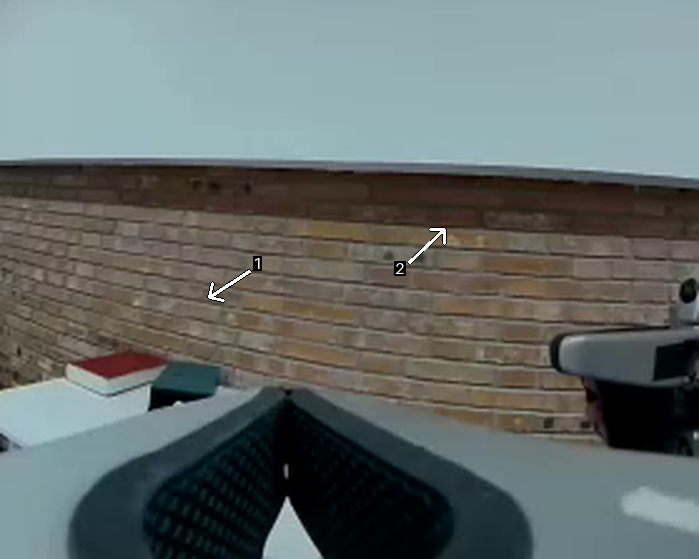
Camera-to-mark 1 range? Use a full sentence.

The image puts mark 1 at a depth of 44.8 inches.

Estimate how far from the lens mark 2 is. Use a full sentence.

Measured from the camera, mark 2 is 40.9 inches away.

